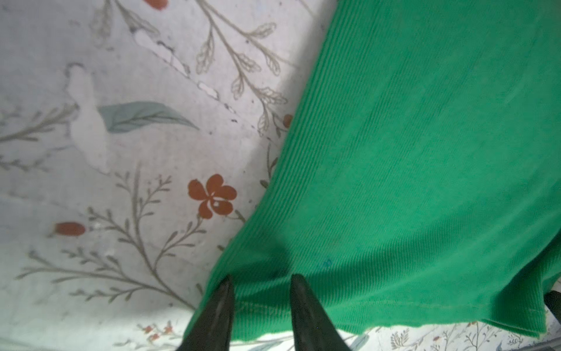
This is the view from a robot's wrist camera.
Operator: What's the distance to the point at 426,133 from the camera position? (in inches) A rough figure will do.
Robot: 4 inches
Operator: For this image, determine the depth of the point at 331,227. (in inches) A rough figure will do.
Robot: 4 inches
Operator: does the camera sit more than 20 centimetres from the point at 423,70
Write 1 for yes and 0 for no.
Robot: 0
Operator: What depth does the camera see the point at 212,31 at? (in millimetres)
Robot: 67 millimetres
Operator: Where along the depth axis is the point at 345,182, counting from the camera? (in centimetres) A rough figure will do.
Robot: 10 centimetres
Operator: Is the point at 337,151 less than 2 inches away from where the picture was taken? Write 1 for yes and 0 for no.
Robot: 0
